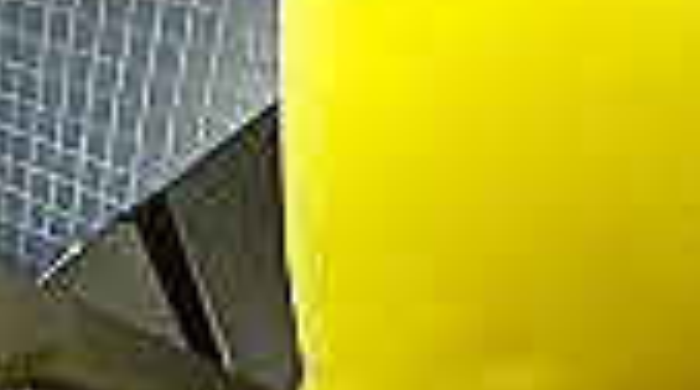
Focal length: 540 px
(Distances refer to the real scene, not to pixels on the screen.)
Q: dist the spot at (58, 182) to the spot at (219, 3)?
A: 39.8 cm
Q: How far apart, point to point, are the spot at (3, 71) and the spot at (3, 102)?
A: Roughly 4.9 cm in a straight line.
Q: Quick check: how far is the spot at (58, 58) from the spot at (269, 164)?
A: About 55.2 cm apart.
Q: Say whether the spot at (58, 58) is located less than 60 cm from the camera that shot this. Return a boolean.
A: false
Q: Give me the depth of the spot at (3, 71).
A: It's roughly 85.0 cm from the lens.
Q: For this image, determine the depth of the spot at (201, 145).
A: I'd say 74.8 cm.
